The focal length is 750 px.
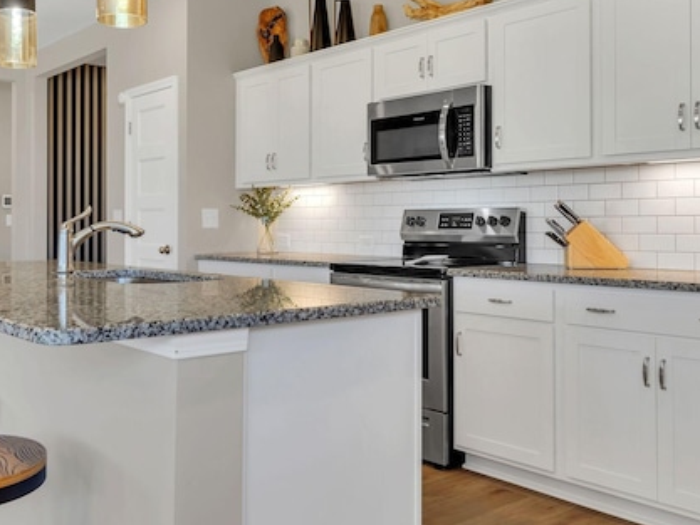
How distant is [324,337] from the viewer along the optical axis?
1821mm

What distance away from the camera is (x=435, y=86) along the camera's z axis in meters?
3.82

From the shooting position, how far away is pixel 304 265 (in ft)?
13.4

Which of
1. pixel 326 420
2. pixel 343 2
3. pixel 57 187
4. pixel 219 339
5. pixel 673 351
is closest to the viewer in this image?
pixel 219 339

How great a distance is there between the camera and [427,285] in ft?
11.4

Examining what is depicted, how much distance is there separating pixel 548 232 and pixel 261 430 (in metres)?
2.32

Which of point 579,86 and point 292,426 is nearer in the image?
point 292,426

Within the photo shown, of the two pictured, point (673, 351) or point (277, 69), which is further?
point (277, 69)

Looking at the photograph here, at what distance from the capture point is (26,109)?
266 inches

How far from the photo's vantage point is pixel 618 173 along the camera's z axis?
3.45 meters

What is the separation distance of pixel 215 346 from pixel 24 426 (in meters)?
1.00

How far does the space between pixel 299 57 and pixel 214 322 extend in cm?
335

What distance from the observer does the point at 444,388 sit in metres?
3.45

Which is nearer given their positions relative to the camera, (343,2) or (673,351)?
(673,351)

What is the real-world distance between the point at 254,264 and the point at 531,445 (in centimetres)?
190

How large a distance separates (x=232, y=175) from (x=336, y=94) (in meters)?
1.10

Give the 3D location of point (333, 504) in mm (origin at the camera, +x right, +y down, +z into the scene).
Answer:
(-44, 591, 1866)

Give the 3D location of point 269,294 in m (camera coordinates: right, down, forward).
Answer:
(-0.22, 0.08, 1.98)

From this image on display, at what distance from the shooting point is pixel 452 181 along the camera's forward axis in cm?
412

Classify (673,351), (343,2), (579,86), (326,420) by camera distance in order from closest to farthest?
(326,420)
(673,351)
(579,86)
(343,2)

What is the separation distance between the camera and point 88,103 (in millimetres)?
6889

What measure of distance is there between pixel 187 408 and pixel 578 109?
7.82 ft

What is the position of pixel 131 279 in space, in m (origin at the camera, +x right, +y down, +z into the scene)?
(-0.87, 0.07, 2.93)
